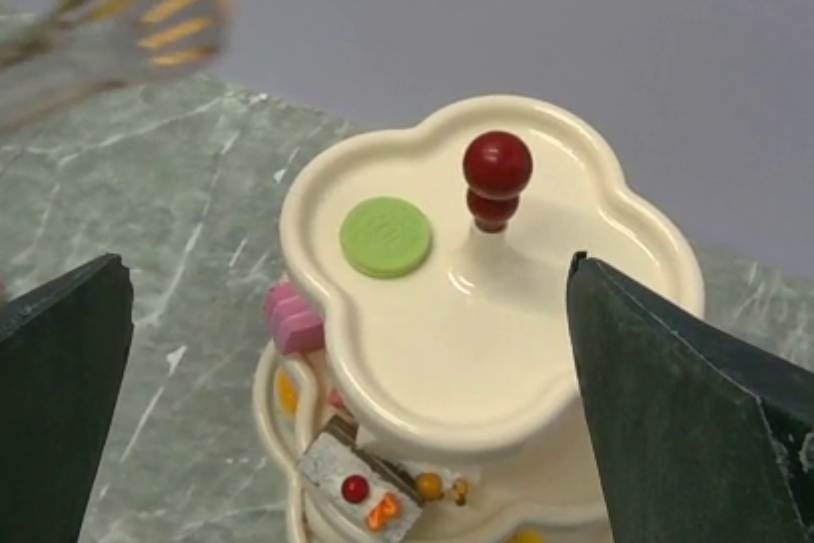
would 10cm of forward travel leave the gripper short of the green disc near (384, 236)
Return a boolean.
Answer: true
